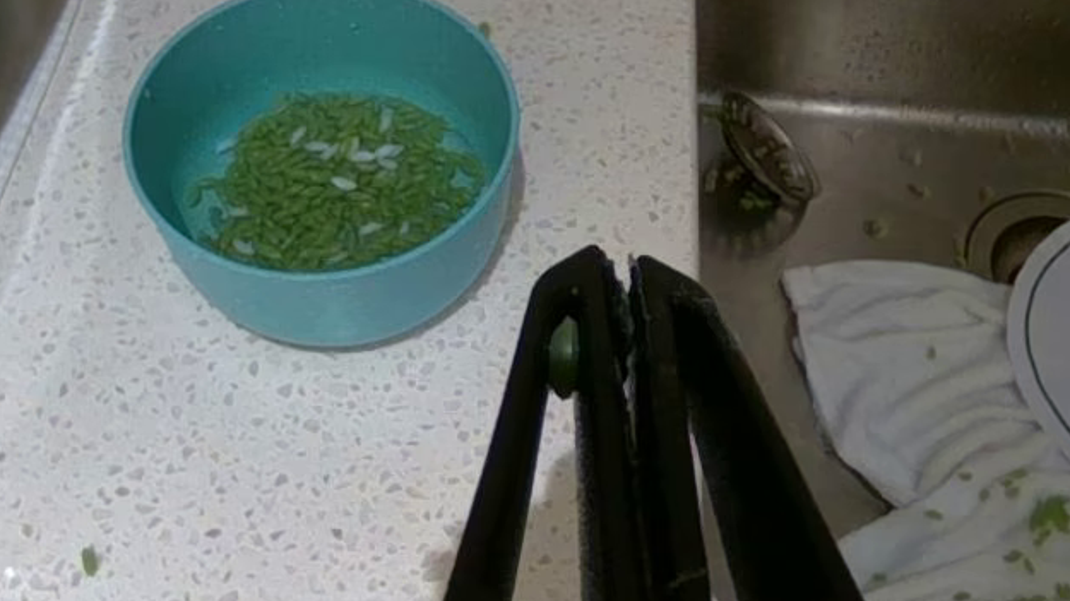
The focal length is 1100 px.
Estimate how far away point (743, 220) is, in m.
0.64
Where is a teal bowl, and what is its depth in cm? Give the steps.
Pixel: (341, 35)
Edges: (125, 163), (516, 163)
Span in the image = 516 - 125 = 391 px
Actual span ~ 11.6 cm
Distance = focal length * actual span / span in the image = 1100 * 11.6 / 391 = 32.6 cm
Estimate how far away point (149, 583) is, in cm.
30.0
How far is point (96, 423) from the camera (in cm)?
32.4
